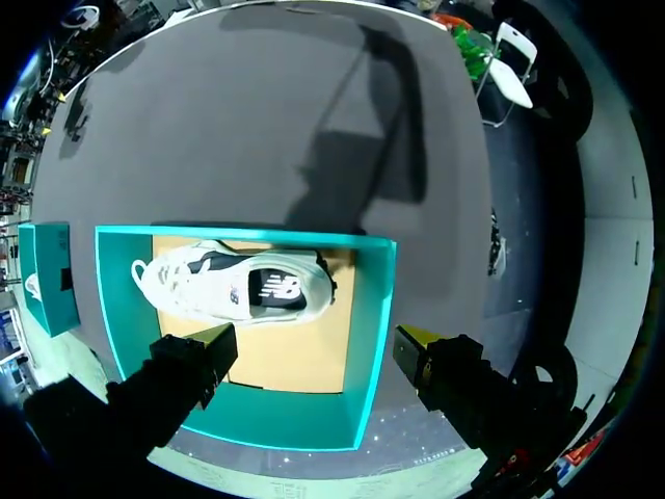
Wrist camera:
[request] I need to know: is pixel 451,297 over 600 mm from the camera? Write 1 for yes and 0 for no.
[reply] 0
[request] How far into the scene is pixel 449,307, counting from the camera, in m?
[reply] Its depth is about 0.352 m.
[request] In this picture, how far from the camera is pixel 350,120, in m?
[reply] I'd say 0.318 m.
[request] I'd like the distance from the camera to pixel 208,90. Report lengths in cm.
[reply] 29.7 cm from the camera.
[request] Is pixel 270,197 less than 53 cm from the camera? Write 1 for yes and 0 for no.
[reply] 1
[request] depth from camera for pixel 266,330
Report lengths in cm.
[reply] The camera is 32.9 cm from pixel 266,330.
